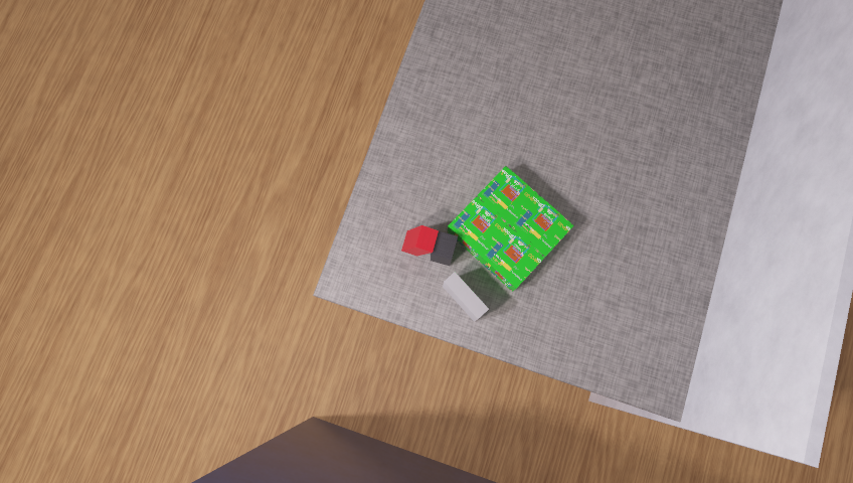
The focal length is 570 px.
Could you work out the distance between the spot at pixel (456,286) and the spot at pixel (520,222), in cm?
approximately 19.4 centimetres
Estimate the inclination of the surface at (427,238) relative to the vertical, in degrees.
approximately 70°
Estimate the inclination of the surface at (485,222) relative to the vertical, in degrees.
approximately 90°
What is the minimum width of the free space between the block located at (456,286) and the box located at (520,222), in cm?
approximately 6.4 centimetres
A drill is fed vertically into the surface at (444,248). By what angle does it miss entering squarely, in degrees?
approximately 0°
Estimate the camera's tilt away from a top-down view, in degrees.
approximately 11°
